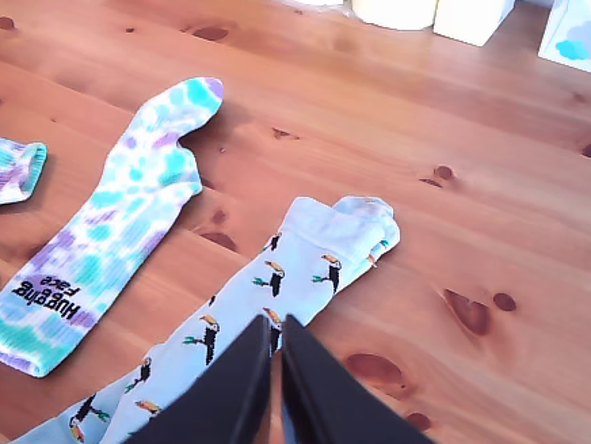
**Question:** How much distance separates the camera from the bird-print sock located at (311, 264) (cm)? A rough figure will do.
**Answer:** It's 42 centimetres away.

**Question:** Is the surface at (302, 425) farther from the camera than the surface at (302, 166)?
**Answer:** no

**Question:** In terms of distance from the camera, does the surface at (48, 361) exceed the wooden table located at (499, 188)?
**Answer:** no

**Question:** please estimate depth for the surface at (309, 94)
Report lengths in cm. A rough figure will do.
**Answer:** Approximately 59 centimetres.

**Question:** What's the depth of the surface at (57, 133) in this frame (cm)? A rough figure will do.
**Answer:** It's about 55 centimetres away.

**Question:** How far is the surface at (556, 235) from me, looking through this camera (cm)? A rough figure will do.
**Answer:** 47 centimetres or so.

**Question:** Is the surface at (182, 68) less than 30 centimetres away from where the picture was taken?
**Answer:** no

